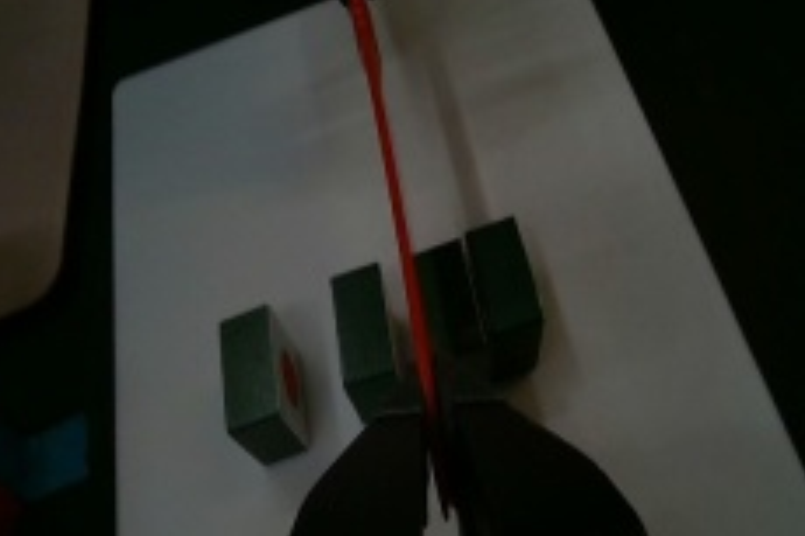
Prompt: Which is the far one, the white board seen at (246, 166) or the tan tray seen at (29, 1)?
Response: the tan tray

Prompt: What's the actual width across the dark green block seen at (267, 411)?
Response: 29 mm

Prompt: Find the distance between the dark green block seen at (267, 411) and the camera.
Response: 204 mm

